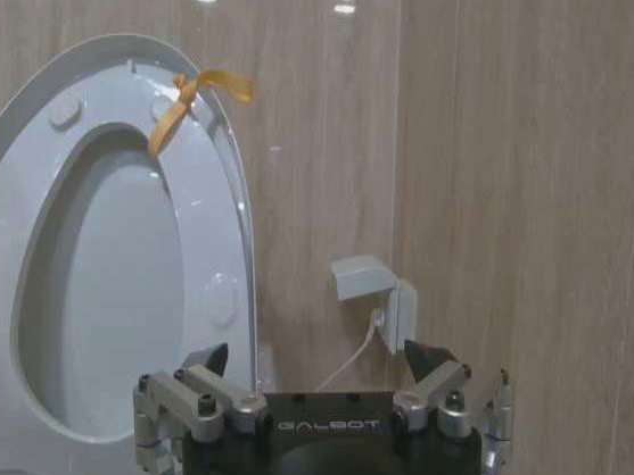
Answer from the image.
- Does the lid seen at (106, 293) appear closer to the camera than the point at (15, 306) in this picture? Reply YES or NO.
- NO
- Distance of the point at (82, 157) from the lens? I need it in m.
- around 0.48 m
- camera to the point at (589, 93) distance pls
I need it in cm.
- around 33 cm
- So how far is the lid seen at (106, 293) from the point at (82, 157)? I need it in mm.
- around 141 mm
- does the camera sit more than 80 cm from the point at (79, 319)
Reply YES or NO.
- NO
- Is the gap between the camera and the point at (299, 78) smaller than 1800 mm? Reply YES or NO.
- YES
